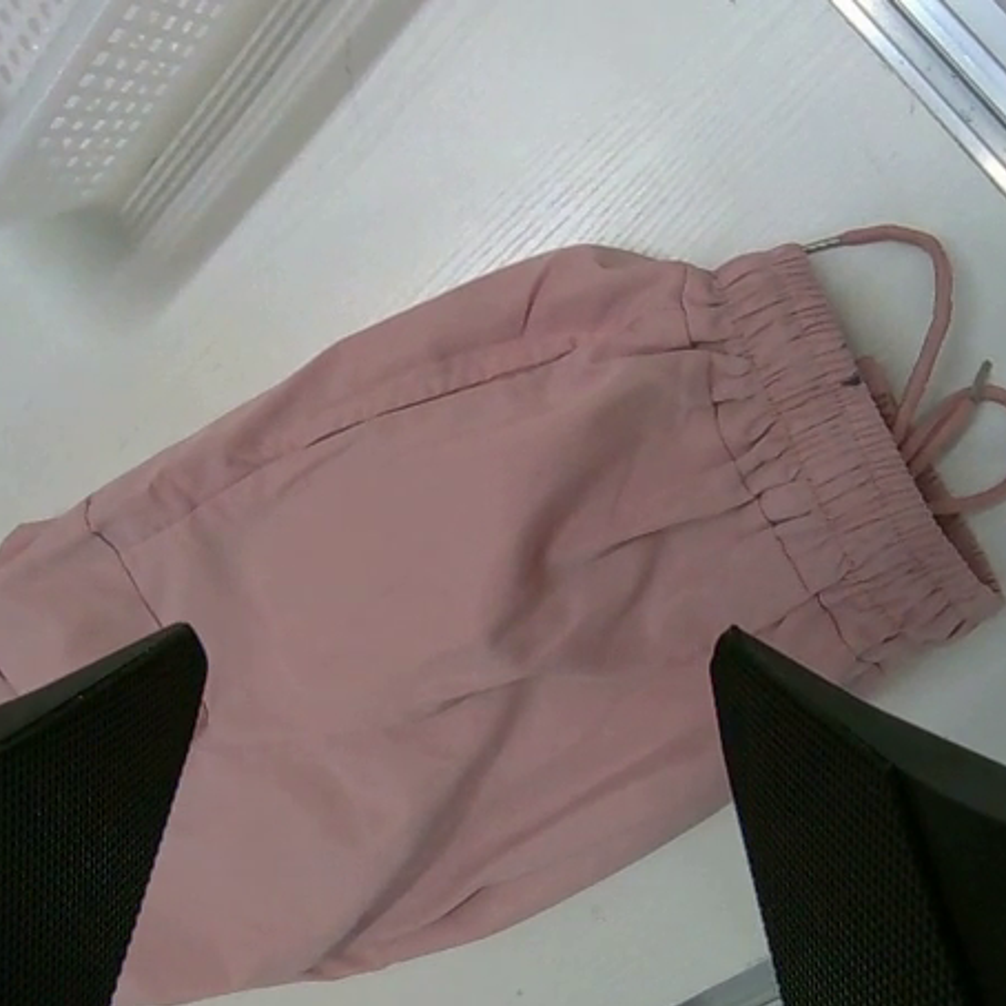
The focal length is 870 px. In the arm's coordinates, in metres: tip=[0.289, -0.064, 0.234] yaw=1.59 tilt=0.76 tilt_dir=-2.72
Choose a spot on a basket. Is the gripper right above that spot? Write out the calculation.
Basket: pixel (116, 134)
Where the gripper would land: (651, 498)
Gap right in the picture ≈ -0.240 m
Gap up in the picture ≈ 0.148 m
Picture right, in the arm's axes = (cos(yaw), sin(yaw)) = (cos(1.59), sin(1.59)) = (-0.019, 1.000)
Picture up, in the arm's axes = (-sin(yaw), cos(yaw)) = (-1.000, -0.019)
Move = gap right * picture right + gap up * picture up = -0.240 * (-0.019, 1.000) + 0.148 * (-1.000, -0.019) = (-0.143, -0.243) m
New position = tip + move = (0.289, -0.064) + (-0.143, -0.243) = (0.146, -0.307) m
Distance to move = sqrt((-0.143)^2 + (-0.243)^2) = 0.282 m
Lined up (within 0.02 m)? 0.282 >= 0.02, so no
